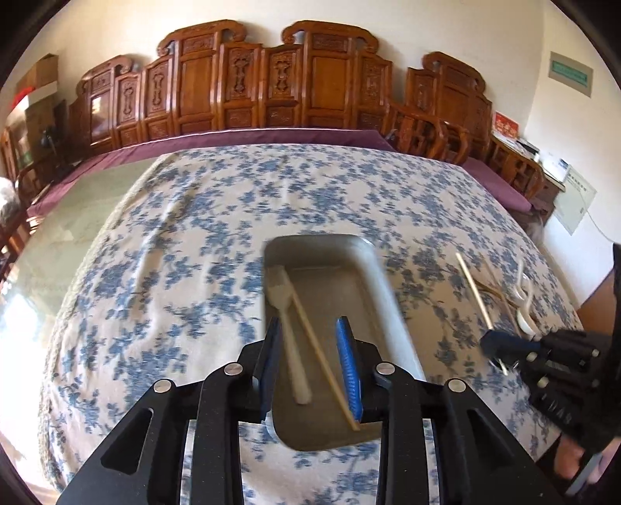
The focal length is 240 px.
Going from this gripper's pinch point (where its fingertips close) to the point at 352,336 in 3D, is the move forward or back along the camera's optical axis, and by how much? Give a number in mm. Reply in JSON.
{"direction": "back", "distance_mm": 31}

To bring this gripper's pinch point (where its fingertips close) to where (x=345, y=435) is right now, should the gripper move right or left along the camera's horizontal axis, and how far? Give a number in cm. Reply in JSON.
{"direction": "right", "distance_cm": 3.1}

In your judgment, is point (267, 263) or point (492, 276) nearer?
point (267, 263)

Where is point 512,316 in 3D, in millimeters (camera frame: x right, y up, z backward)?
(302, -78, -255)

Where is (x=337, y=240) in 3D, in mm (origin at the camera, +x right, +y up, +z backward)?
(32, 27, -270)

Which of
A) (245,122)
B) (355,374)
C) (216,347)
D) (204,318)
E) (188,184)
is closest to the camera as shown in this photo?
(355,374)

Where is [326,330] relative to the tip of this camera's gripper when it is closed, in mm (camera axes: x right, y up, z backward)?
(17, -34, -112)

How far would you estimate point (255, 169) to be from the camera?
47.8cm

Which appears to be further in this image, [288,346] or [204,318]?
[204,318]

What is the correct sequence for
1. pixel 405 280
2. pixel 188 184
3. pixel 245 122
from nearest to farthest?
pixel 405 280, pixel 188 184, pixel 245 122

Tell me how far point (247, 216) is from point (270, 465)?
33.4cm

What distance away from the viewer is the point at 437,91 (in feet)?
3.258

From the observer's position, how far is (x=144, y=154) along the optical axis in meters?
0.845

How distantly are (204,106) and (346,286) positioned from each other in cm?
125.5

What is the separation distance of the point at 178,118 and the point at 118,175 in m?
0.762

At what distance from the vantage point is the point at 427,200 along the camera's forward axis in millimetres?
459

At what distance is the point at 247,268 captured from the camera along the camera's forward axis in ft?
0.959

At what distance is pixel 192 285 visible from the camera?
0.267m

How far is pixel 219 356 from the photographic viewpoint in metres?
0.213

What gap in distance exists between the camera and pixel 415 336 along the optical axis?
0.245m

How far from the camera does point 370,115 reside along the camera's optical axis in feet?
3.585

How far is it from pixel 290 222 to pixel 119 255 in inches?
11.07

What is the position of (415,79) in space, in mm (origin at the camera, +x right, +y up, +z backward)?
(605, 1065, -967)

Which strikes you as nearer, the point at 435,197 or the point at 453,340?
the point at 453,340

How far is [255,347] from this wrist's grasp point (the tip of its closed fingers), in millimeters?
41

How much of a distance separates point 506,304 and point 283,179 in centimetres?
45.9

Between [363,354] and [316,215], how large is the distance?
30.4 centimetres
